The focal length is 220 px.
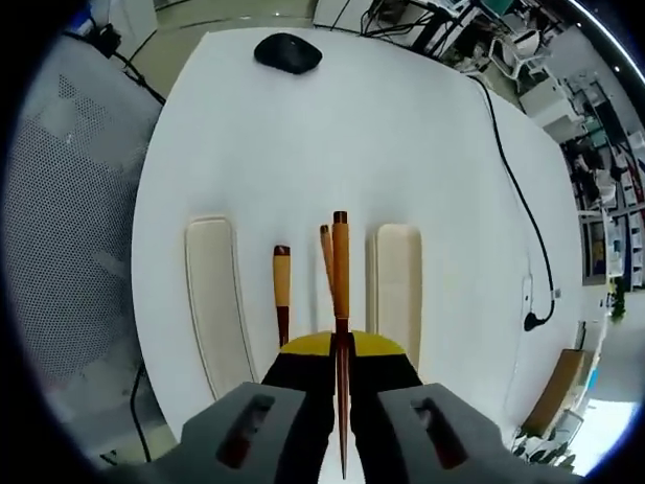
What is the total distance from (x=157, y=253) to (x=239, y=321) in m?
0.114

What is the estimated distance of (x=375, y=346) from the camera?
0.094 metres

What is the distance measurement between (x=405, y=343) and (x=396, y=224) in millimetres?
133

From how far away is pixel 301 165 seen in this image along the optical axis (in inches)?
8.79

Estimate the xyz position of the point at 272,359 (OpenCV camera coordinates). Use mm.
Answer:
(-52, 117, 196)

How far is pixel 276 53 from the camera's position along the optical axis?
21.4 cm

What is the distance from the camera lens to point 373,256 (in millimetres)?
220

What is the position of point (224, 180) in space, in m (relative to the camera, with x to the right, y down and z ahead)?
(-0.103, -0.063, 0.207)

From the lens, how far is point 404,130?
0.253 metres

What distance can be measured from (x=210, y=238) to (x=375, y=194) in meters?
0.179

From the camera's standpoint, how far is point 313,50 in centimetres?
22.1

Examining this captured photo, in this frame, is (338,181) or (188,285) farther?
(338,181)

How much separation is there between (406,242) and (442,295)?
8.7 centimetres

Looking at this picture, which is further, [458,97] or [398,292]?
[458,97]

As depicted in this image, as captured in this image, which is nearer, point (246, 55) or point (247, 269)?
point (247, 269)

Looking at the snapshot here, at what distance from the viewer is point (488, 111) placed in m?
0.310

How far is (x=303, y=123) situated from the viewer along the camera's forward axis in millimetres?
229
